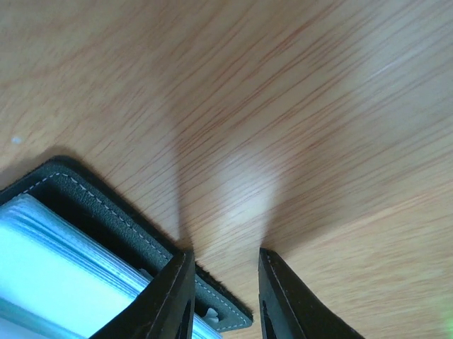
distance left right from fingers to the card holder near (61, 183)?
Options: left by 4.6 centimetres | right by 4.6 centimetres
left by 4.6 centimetres
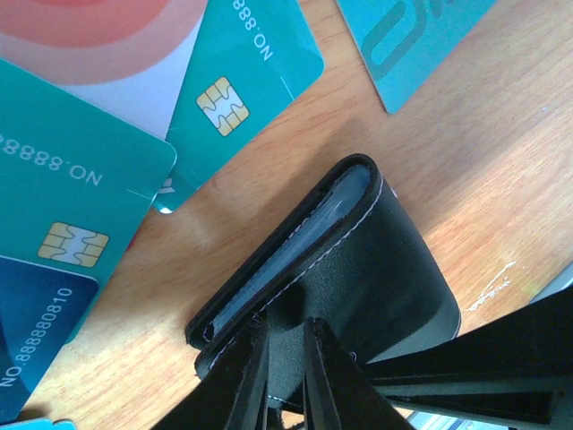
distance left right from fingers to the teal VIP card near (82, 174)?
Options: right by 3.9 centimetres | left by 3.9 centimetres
left by 3.9 centimetres
